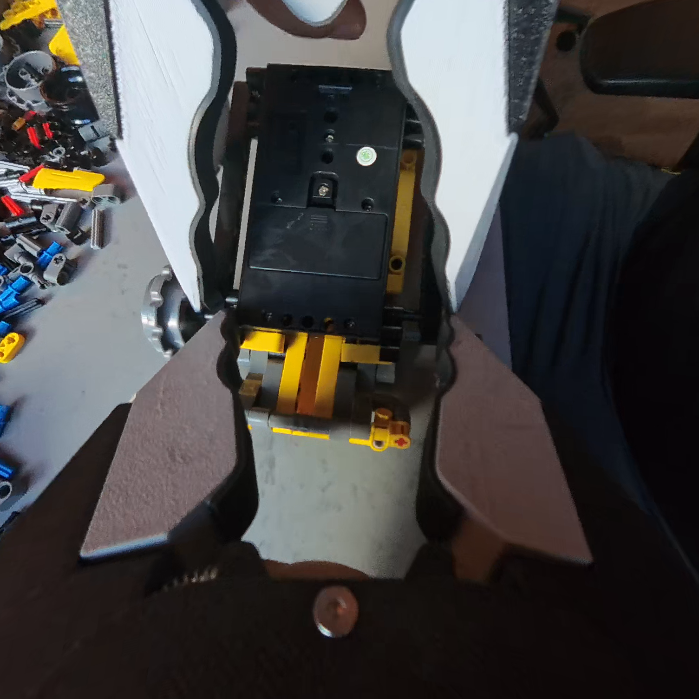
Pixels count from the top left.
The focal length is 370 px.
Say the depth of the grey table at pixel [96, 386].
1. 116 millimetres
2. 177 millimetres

2

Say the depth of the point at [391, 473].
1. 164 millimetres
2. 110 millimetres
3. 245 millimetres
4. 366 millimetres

1

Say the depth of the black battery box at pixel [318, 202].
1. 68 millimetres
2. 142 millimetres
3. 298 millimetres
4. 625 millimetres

2

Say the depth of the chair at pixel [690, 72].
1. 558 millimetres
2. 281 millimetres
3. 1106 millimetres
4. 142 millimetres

2

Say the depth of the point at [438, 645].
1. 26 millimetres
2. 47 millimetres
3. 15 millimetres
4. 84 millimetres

2

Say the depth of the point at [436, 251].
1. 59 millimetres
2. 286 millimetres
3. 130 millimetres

3

